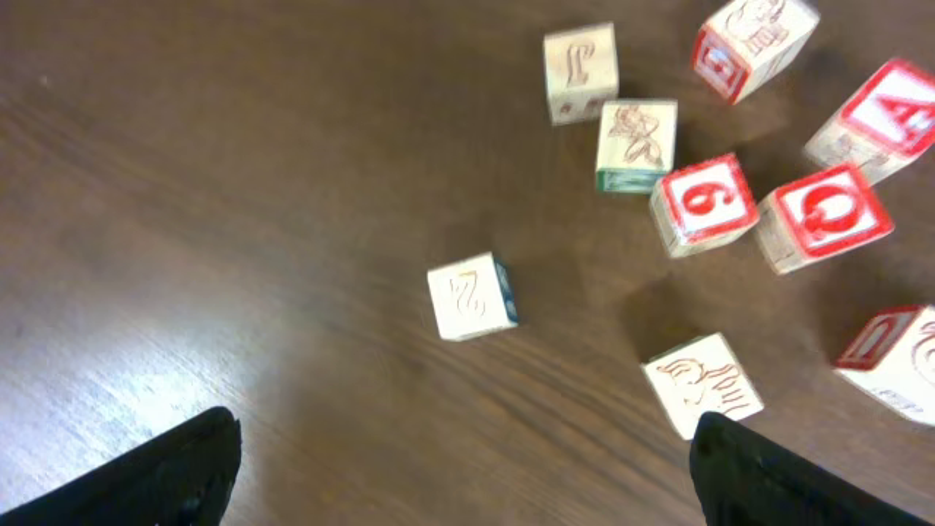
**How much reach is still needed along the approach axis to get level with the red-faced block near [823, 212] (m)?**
0.099 m

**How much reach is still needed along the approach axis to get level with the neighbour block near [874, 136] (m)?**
0.116 m

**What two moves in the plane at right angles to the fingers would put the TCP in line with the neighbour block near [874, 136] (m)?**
0.159 m to the right and 0.039 m up

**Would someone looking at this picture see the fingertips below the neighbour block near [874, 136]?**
Yes

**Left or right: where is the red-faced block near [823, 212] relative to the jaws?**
Right

